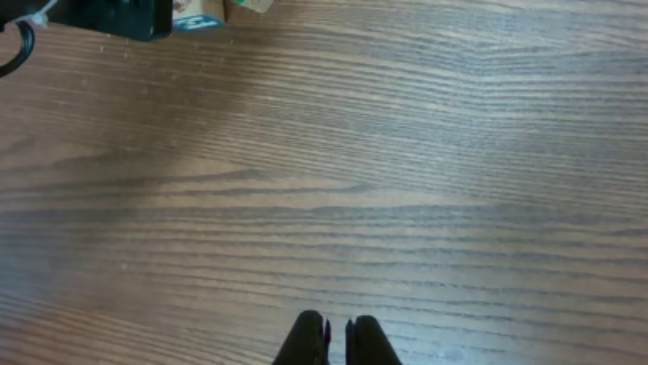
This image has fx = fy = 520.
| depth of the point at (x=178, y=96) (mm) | 350 |
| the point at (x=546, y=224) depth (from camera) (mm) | 287 |
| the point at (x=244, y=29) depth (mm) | 331 |
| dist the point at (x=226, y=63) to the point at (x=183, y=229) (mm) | 116 |
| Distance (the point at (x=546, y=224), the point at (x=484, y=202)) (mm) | 36 |
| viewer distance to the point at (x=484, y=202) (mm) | 296 |
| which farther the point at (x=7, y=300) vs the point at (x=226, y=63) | point at (x=7, y=300) |
